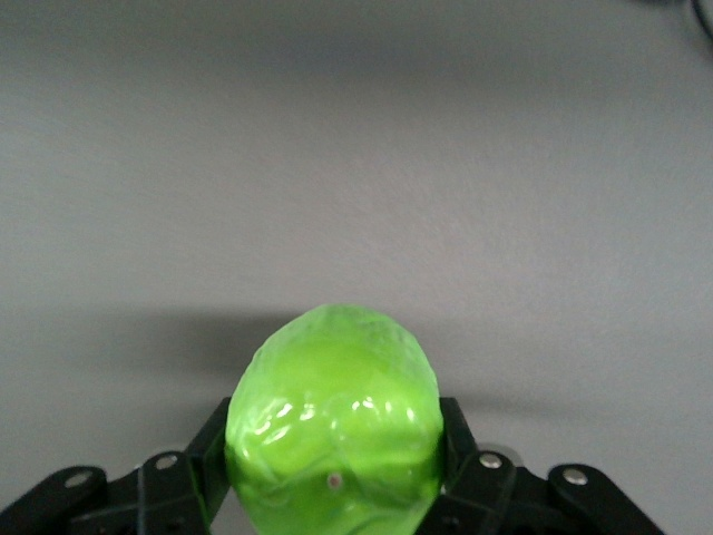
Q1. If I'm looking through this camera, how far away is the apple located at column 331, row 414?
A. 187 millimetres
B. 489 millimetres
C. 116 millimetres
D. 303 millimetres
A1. C

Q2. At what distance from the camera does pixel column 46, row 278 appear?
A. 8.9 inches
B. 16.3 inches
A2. A

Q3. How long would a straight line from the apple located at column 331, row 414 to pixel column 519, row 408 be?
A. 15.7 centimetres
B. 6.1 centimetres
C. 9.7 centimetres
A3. A

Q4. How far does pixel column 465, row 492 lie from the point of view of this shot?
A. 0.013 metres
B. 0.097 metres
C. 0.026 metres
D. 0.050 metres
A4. B

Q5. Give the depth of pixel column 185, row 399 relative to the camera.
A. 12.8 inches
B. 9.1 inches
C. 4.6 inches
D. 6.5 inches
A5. B

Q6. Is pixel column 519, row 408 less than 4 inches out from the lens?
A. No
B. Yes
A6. A

